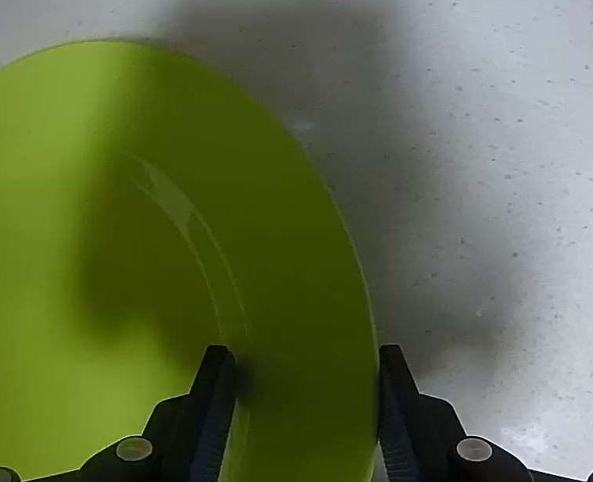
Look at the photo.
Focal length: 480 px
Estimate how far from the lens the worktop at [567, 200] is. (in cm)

12

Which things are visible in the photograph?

The photograph shows a plate, a speckled surface beneath it, and the two fingers of a gripper.

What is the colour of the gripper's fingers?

The gripper's fingers are black.

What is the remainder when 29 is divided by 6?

The remainder when 29 is divided by 6 is 5.

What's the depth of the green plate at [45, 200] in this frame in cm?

15

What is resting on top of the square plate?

The plate is not square, as its visible edge is curved, and no object is seen resting on it.

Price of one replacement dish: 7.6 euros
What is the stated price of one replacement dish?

7.6 euros

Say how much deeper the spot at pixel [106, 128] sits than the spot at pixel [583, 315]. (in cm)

3

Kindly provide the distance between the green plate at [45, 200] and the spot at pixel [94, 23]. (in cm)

7

